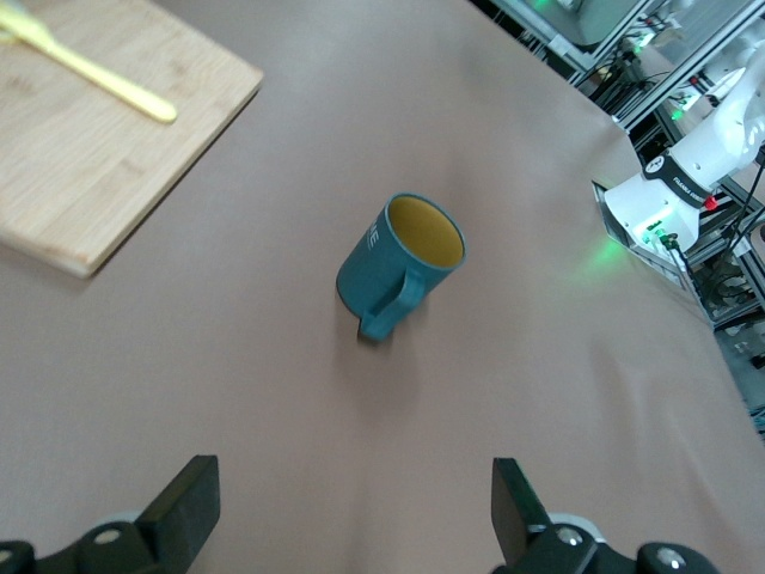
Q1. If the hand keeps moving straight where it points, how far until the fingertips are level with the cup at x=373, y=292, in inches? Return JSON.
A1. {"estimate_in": 9.0}

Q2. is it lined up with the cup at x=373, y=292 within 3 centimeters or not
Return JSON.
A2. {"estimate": false}

